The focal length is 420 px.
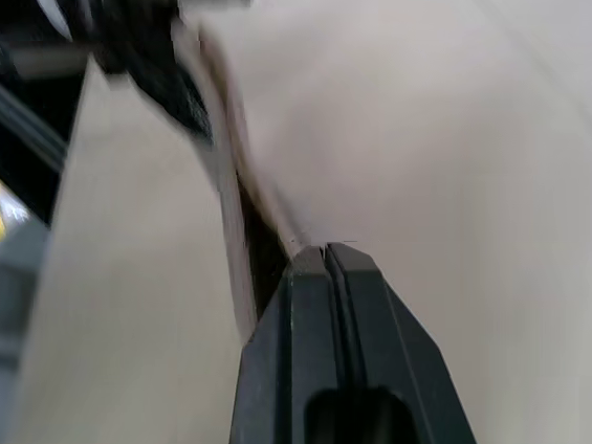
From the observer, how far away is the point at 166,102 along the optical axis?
172 mm

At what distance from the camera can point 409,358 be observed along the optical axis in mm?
61

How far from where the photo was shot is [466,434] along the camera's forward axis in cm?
5.5

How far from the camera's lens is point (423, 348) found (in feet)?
0.209

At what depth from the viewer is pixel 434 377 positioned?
6.0 centimetres

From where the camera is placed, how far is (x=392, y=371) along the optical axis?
5.9 cm

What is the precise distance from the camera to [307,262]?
80 millimetres

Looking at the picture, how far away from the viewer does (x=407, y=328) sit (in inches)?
2.58

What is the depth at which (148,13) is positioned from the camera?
6.61 inches
